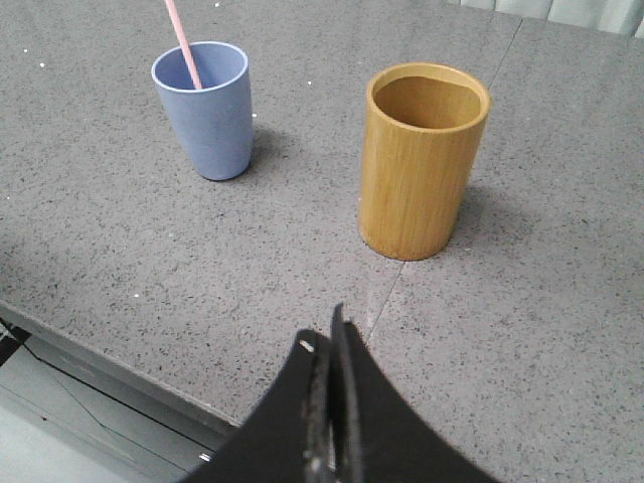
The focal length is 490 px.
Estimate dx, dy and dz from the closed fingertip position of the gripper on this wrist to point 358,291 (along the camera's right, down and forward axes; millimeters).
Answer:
(28, 16, 268)

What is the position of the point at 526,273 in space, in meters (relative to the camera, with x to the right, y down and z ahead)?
(0.164, 0.034, 0.393)

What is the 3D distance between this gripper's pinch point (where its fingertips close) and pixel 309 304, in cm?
26.2

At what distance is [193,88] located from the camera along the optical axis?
1.479 ft

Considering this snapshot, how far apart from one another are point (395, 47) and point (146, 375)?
0.493 meters

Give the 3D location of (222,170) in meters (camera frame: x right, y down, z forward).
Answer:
(-0.089, -0.055, 0.457)

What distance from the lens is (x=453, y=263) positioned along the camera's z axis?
0.401 m

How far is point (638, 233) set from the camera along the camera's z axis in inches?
16.47

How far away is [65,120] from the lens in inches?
21.37

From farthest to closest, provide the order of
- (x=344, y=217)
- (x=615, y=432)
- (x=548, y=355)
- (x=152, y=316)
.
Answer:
(x=344, y=217), (x=152, y=316), (x=548, y=355), (x=615, y=432)

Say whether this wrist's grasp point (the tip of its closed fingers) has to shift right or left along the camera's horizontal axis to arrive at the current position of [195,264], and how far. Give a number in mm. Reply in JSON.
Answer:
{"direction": "left", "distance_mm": 104}

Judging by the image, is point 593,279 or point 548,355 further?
point 593,279

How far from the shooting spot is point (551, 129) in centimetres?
51.5

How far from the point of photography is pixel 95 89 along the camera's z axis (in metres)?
0.583

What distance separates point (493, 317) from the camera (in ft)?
1.204

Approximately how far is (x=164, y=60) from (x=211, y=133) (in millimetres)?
73

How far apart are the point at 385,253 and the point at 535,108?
0.895 ft

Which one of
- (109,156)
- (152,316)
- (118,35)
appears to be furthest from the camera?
(118,35)

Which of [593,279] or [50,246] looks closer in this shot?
[593,279]

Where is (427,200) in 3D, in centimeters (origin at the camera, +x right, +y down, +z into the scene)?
(7.6, -2.0, 35.0)

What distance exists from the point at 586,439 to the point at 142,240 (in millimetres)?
356

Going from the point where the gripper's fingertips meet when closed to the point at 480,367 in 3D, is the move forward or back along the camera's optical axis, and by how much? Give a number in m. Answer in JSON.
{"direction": "forward", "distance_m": 0.224}

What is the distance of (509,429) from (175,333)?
235mm

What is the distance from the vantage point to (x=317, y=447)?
0.234 feet

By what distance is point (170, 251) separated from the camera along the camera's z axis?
41.5cm

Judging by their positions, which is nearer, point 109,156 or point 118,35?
point 109,156

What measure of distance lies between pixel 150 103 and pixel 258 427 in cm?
54.8
